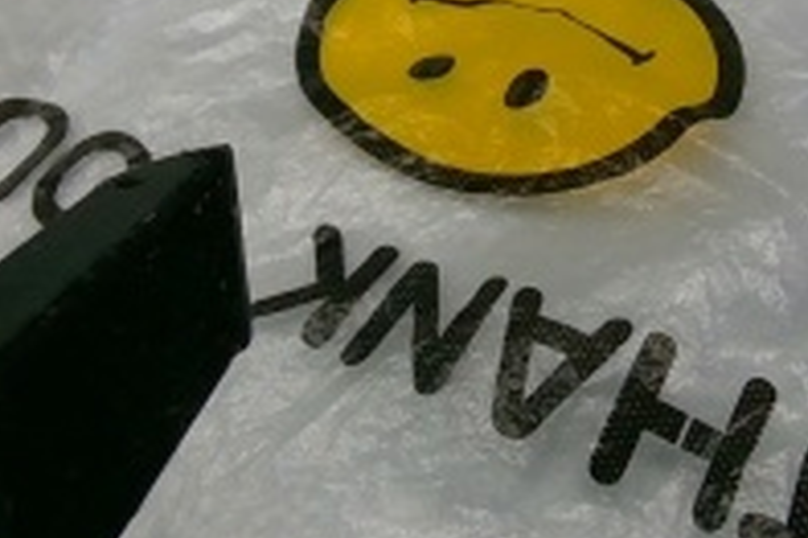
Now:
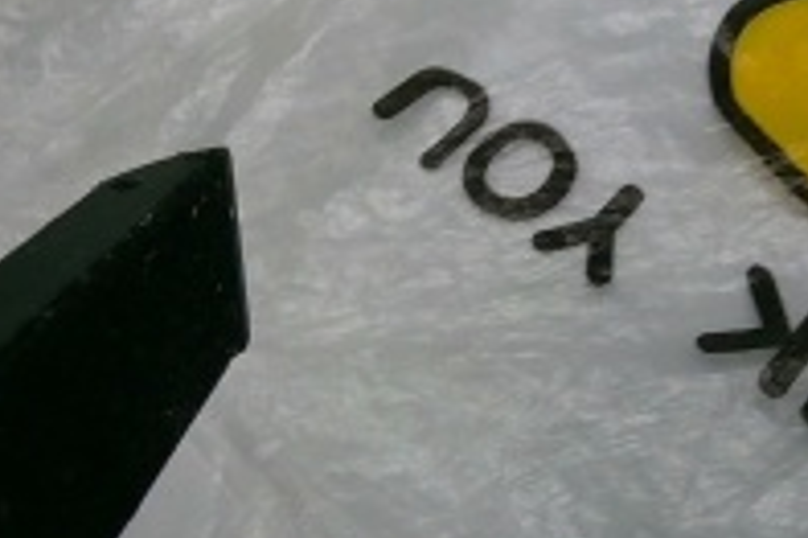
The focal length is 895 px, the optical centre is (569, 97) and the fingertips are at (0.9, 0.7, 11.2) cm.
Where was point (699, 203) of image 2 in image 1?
[271, 177]
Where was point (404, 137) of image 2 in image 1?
out of view
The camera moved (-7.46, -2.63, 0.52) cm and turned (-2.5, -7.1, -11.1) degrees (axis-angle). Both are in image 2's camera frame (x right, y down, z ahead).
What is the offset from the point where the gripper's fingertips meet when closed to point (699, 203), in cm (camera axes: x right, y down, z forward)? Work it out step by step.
Same point in image 1: (271, 177)
Lens distortion: small
Corrected for the turn = (271, 177) rotated by (2.5, 7.1, 11.1) degrees = (384, 90)
Shift in x = 384 - 699 = -315 px
Pixels from centre = 384 - 569 = -185 px
Depth = (focal length · move right - pixels from centre · move ahead) / shift = (895 · (-7.46) - (-185) · 0.52) / (-315) = (-6676.7 - (-96.2)) / (-315) = -6580.5 / (-315) = 20.9 cm
Right of the camera = (x - centre x) · depth / focal length = (699 - 569) · 20.9 / 895 = 3.0 cm
Down from the camera = (y - centre y) · depth / focal length = (203 - 97) · 20.9 / 895 = 2.5 cm
From the fingertips = (right, down, depth) - fingertips = (3.0, 2.5, 20.9) - (0.9, 0.7, 11.2) = (2.1, 1.8, 9.7) cm
Between the fingers? no
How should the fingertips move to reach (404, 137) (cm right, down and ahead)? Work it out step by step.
Same point in image 1: out of view, so can't triangulate
Depth by eye ≈ 21.9 cm
Right of the camera = (x - centre x) · depth / focal length = (404 - 569) · 21.9 / 895 = -4.0 cm
Down from the camera = (y - centre y) · depth / focal length = (137 - 97) · 21.9 / 895 = 1.0 cm
From the fingertips = (right, down, depth) - fingertips = (-4.0, 1.0, 21.9) - (0.9, 0.7, 11.2) = (-4.9, 0.3, 10.7) cm
Between the fingers? no
